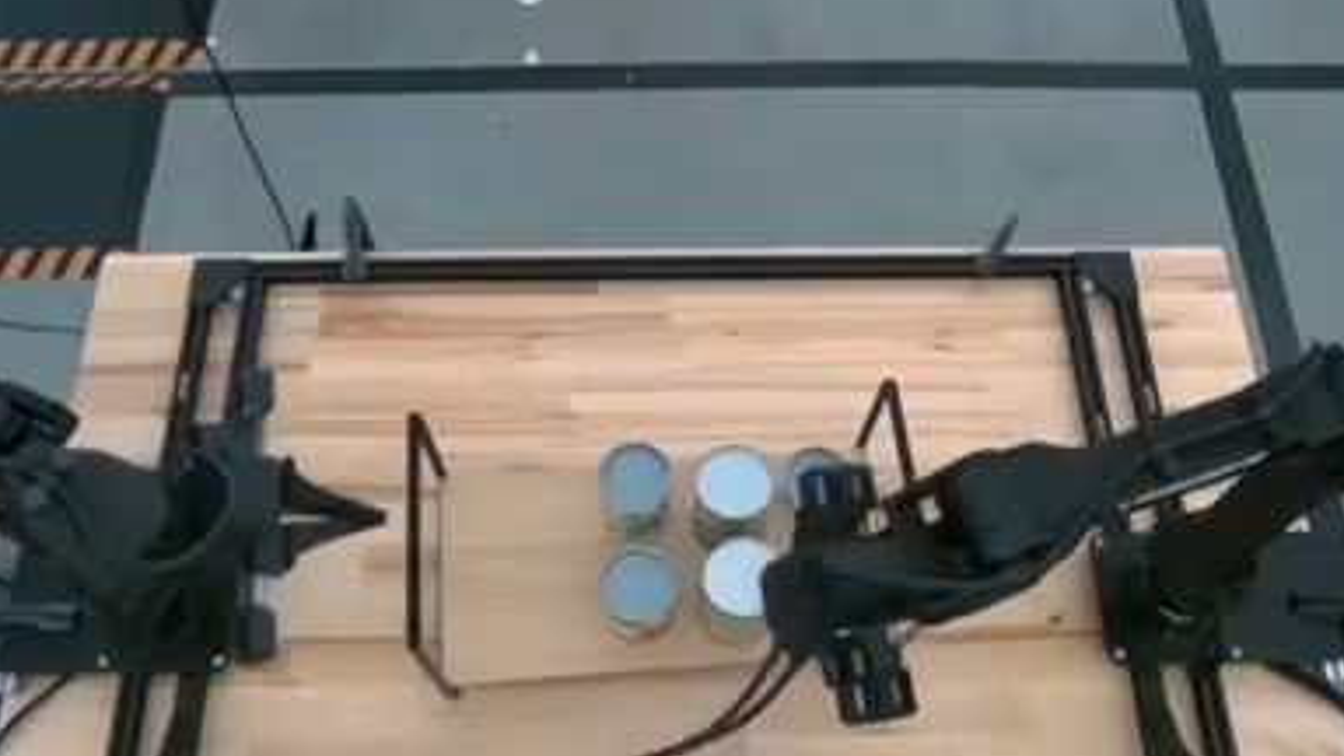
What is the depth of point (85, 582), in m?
0.884
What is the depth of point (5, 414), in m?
0.616
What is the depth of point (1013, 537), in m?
0.616
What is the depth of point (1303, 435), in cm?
62.2
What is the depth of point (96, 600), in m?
0.878
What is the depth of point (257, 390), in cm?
68.8
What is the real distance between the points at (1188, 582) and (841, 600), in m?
0.399
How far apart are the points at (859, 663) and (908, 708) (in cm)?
4.5
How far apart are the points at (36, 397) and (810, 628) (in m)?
0.461
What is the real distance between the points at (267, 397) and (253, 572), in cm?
10.9
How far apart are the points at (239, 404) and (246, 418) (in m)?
0.011
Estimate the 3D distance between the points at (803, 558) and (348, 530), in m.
0.291
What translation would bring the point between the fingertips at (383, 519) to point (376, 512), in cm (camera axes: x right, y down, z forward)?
-0.3, -0.5, -0.8
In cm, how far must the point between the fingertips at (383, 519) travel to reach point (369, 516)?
1.2
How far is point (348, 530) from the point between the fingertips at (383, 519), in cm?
2.9
